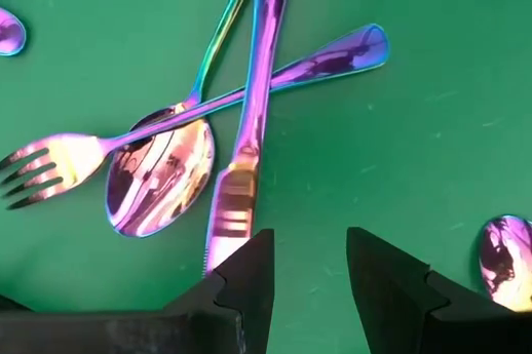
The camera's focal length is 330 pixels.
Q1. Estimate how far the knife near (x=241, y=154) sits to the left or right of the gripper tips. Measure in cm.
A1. It comes to 2.9cm to the left.

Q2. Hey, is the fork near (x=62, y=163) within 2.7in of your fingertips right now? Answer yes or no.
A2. No

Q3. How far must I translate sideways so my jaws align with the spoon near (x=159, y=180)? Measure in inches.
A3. That's 2.7in to the left.

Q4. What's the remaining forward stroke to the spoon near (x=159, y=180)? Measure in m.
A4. About 0.057m, forward only.

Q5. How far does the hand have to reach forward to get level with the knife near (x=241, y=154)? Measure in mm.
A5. About 64mm.

